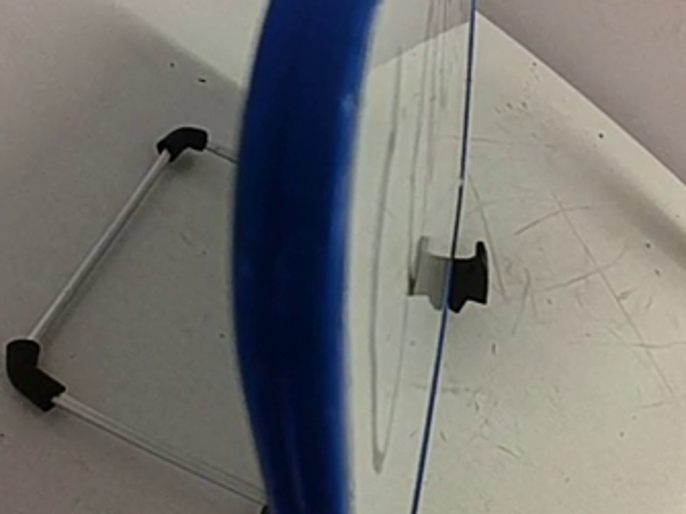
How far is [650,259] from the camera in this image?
0.518m

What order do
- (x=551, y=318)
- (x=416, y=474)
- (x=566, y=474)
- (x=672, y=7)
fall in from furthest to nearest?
(x=672, y=7)
(x=551, y=318)
(x=566, y=474)
(x=416, y=474)

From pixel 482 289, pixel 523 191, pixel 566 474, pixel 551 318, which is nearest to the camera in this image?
pixel 566 474

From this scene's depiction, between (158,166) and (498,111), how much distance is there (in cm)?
31.7

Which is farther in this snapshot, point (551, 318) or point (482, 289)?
point (551, 318)

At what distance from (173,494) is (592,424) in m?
0.232

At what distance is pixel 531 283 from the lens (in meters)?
0.406

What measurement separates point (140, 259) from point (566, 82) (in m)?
0.535

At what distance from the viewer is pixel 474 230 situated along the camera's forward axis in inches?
16.11

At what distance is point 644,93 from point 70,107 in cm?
58.9

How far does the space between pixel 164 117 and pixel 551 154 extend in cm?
33.0

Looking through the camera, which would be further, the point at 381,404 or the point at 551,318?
the point at 551,318

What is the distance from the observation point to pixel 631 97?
683 millimetres

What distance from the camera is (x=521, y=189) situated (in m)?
0.474

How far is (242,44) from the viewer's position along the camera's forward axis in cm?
41.5

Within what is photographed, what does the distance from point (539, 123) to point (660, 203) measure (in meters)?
0.151

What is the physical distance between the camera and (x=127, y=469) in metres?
0.217

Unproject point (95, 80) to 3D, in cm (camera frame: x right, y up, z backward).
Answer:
(-12.5, 8.8, -32.7)

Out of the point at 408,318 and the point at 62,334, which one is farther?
the point at 408,318

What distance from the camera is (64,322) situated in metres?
0.239

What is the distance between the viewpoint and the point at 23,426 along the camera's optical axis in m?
0.208

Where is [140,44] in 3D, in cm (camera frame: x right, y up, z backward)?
(-11.3, 11.8, -36.5)

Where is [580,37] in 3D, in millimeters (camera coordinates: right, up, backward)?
(246, 226, -670)
